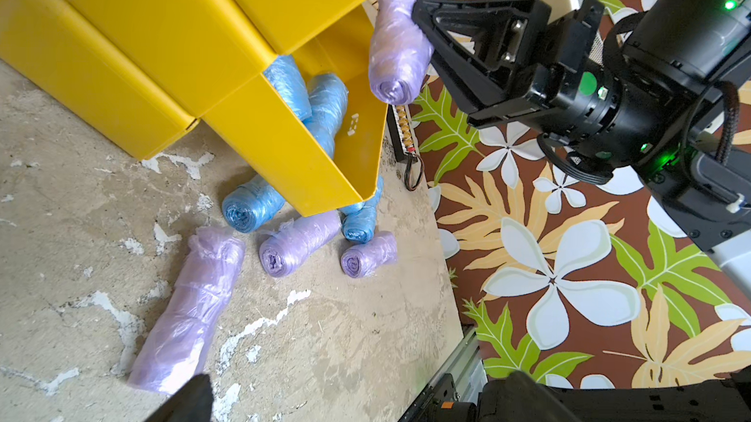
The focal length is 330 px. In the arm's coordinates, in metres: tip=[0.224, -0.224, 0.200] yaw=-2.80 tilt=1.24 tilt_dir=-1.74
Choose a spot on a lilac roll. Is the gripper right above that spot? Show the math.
Lilac roll: pixel (171, 358)
Spot straight below the gripper: (99, 396)
Error right in the image: about 0.020 m
Error up in the image: about 0.018 m
Image right, in the arm's axes = (cos(yaw), sin(yaw)) = (cos(-2.80), sin(-2.80)) = (-0.942, -0.335)
Image up, in the arm's axes = (-sin(yaw), cos(yaw)) = (0.335, -0.942)
Move = error right * image right + error up * image up = 0.020 * (-0.942, -0.335) + 0.018 * (0.335, -0.942) = (-0.013, -0.024) m
Target = tip + move = (0.224, -0.224) + (-0.013, -0.024) = (0.211, -0.248) m
Distance to move = sqrt((-0.013)^2 + (-0.024)^2) = 0.027 m
Lined up (within 0.02 m)? 0.027 >= 0.02, so no
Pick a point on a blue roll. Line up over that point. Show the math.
Blue roll: pixel (358, 221)
Spot straight below the gripper: (99, 396)
Error right in the image: about 0.210 m
Error up in the image: about 0.182 m
Image right, in the arm's axes = (cos(yaw), sin(yaw)) = (cos(-2.80), sin(-2.80)) = (-0.942, -0.335)
Image up, in the arm's axes = (-sin(yaw), cos(yaw)) = (0.335, -0.942)
Move = error right * image right + error up * image up = 0.210 * (-0.942, -0.335) + 0.182 * (0.335, -0.942) = (-0.137, -0.242) m
Target = tip + move = (0.224, -0.224) + (-0.137, -0.242) = (0.087, -0.466) m
Distance to move = sqrt((-0.137)^2 + (-0.242)^2) = 0.278 m
Lined up already (within 0.02 m)? 0.278 >= 0.02, so no
